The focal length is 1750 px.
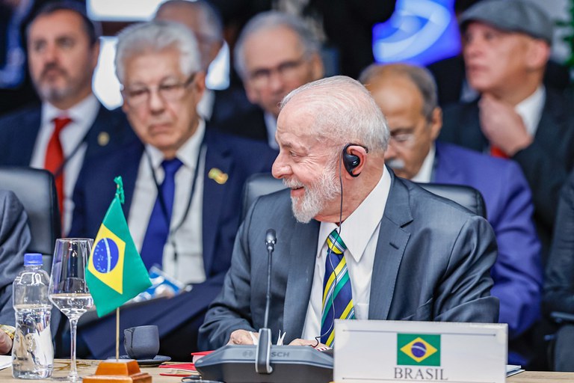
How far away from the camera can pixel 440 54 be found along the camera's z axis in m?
8.70

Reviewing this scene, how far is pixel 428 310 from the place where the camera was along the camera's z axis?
4918mm

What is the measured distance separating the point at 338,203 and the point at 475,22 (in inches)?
148

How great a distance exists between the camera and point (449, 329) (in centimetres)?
360

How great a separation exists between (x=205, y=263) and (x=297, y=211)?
3134 millimetres

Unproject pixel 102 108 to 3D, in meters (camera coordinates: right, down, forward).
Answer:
(-0.97, -0.44, 9.23)

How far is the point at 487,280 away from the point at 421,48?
12.7 ft

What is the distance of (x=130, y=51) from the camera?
29.6 ft

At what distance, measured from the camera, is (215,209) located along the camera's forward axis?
27.6ft

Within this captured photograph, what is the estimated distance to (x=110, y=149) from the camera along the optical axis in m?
9.17

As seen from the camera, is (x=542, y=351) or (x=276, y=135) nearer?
(x=276, y=135)

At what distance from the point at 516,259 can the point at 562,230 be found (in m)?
0.58

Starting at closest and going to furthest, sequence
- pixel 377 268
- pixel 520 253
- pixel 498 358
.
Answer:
pixel 498 358, pixel 377 268, pixel 520 253

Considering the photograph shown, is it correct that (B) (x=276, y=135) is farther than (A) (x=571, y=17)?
No

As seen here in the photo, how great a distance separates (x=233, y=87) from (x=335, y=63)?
558 mm

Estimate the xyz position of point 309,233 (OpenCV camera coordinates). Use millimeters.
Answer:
(67, 128, 5309)

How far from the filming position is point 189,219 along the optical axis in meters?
8.55

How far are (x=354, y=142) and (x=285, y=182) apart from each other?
26 cm

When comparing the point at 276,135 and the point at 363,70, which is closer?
the point at 276,135

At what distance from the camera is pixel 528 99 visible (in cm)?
860

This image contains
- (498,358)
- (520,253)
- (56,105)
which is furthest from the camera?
(56,105)

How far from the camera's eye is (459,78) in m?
8.70

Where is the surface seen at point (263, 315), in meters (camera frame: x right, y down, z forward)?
(-0.07, 0.37, 5.24)
